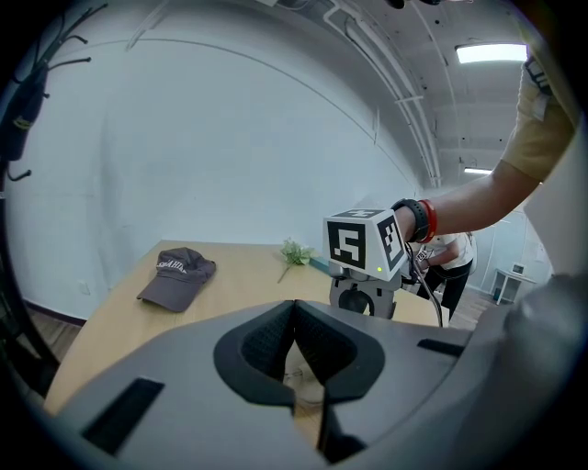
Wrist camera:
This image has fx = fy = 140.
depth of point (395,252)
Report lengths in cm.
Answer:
12.5 cm
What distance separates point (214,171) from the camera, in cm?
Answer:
78.2 cm
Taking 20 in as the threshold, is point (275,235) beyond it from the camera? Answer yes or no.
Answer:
yes
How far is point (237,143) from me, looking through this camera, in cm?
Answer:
81.9 cm
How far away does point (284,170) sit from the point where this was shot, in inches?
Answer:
41.2 in
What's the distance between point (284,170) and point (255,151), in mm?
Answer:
261 mm
